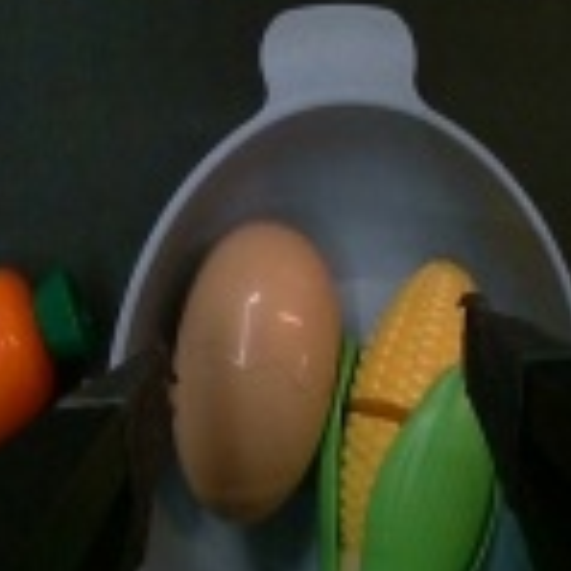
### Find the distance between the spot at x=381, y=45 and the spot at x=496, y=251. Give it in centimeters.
5.1 cm

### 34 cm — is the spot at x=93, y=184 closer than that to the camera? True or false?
true

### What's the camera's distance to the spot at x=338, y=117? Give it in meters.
0.178 m

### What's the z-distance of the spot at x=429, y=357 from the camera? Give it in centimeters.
18.9 cm

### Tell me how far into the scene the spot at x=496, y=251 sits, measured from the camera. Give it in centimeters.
19.4 cm

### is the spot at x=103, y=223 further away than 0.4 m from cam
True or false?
false

